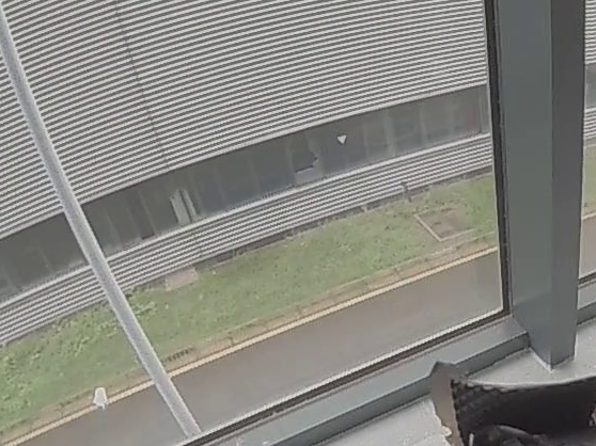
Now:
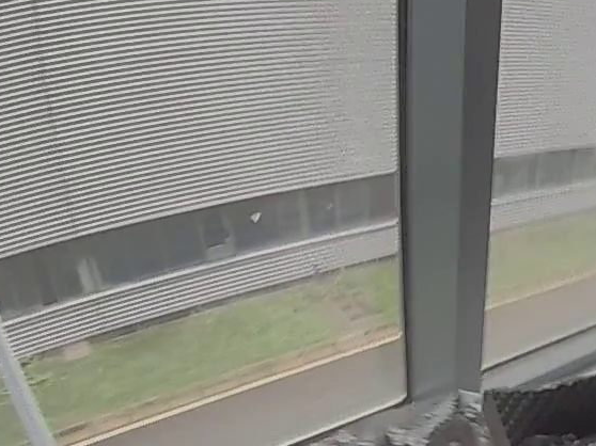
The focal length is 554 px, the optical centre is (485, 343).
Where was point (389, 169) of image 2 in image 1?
[474, 83]
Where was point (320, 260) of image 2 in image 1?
[409, 178]
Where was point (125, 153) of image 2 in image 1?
[211, 86]
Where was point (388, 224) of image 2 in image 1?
[476, 139]
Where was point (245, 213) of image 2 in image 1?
[331, 136]
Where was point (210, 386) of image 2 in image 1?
[308, 305]
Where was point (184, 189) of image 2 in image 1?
[271, 117]
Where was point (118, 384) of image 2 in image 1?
[220, 308]
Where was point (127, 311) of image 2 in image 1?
[224, 237]
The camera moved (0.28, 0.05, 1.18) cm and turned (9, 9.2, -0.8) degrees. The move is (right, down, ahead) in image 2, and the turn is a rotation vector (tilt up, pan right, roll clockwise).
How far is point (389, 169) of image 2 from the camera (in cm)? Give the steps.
In image 1: (474, 83)
Lens distortion: too large to triangulate
Estimated depth ≈ 81.4 cm
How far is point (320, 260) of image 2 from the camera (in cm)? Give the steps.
In image 1: (409, 178)
Lens distortion: small
Without the rotation = (409, 178) rotated by (-9, -9.2, 0.8) degrees = (321, 264)
Parallax in y = 264 - 260 = 4 px, too small to triangulate
Estimated depth ≈ 81.9 cm
